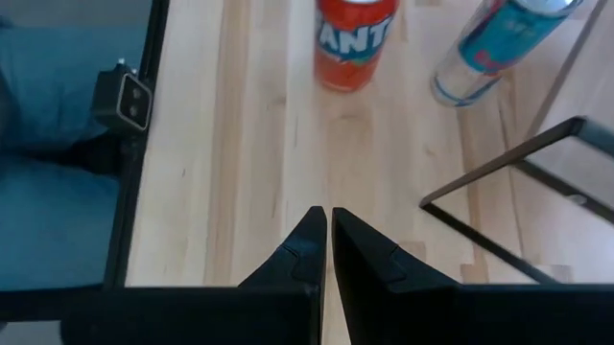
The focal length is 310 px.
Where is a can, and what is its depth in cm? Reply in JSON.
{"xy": [352, 20], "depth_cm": 22.4}
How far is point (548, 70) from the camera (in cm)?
33.4
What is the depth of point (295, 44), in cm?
34.5
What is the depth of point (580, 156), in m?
0.16
